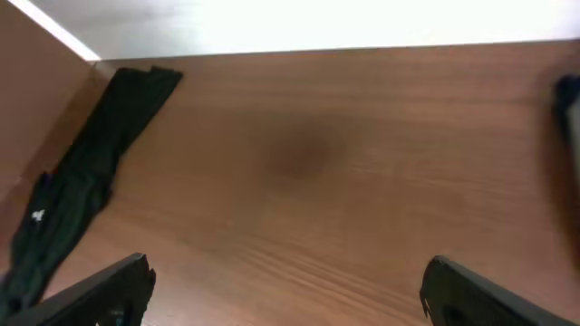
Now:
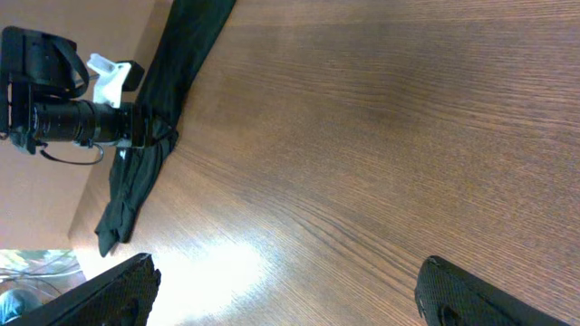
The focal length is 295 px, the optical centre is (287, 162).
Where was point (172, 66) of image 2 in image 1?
[108, 132]
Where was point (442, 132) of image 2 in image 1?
[335, 180]
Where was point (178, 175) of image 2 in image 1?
[110, 231]
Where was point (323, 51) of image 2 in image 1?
[253, 127]
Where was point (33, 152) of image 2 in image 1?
out of view
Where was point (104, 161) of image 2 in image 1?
[0, 228]
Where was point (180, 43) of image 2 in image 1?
[118, 113]
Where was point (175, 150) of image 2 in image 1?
[107, 207]
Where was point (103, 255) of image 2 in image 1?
out of view
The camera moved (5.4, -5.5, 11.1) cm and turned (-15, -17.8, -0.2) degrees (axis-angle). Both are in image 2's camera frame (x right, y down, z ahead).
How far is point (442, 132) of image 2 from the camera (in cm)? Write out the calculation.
Same point in image 1: (335, 180)
Lens distortion: small
Corrected for the turn = (335, 180) rotated by (15, 17.8, 0.2) degrees = (440, 99)
Parallax in y = 99 − 132 = -33 px
Pixels from centre = 99 − 162 = -63 px
Depth = (focal length × move down − pixels from centre × move ahead) ÷ parallax = (295 × (-5.5) − (-63) × 11.1) ÷ (-33) = (-1622.5 − (-699.3)) ÷ (-33) = -923.2 ÷ (-33) = 28.0 cm
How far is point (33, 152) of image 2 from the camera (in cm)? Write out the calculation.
Same point in image 1: out of view, so can't triangulate
Depth ≈ 34.5 cm
